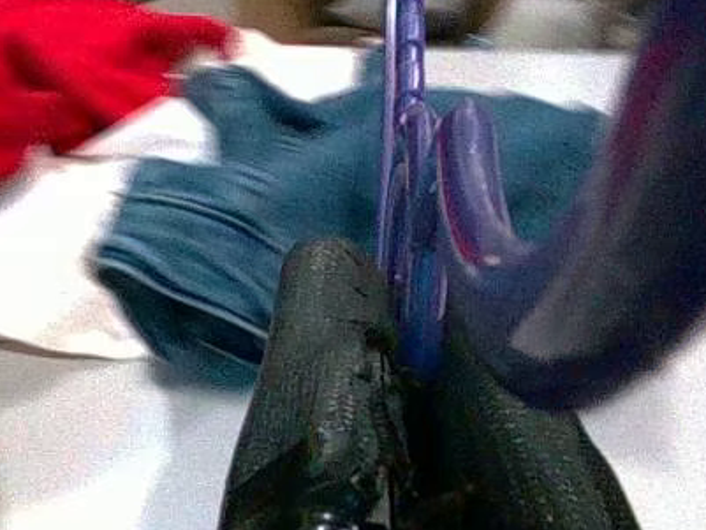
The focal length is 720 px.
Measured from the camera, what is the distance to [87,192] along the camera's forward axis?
12.71 inches

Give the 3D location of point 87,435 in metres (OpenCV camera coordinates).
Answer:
(-0.096, 0.061, 0.257)

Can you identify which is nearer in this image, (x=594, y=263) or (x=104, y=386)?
(x=594, y=263)

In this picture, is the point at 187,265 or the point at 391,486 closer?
the point at 391,486

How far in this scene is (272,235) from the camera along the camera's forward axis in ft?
0.797

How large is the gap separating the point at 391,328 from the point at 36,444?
0.732 ft

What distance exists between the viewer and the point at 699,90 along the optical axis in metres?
0.055

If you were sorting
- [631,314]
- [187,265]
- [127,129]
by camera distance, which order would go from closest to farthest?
[631,314] < [187,265] < [127,129]

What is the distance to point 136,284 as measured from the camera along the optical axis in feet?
0.730

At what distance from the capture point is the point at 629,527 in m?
0.063

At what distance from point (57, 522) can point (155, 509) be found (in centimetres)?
3.1

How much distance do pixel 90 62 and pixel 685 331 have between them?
382 mm

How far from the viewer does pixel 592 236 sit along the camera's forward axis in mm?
61

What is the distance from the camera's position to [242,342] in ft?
0.763

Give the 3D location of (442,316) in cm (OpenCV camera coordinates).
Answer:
(1.0, 0.5, 7.8)

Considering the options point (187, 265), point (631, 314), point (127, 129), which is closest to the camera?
point (631, 314)

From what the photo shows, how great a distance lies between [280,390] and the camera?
2.56 inches

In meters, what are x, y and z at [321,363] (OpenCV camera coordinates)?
(-0.003, 0.009, 0.066)

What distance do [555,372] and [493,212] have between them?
0.019 m

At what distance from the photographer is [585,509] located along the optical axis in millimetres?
62

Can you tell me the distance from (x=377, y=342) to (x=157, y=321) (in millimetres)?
175

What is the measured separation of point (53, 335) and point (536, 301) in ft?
0.882

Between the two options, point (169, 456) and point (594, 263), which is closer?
point (594, 263)
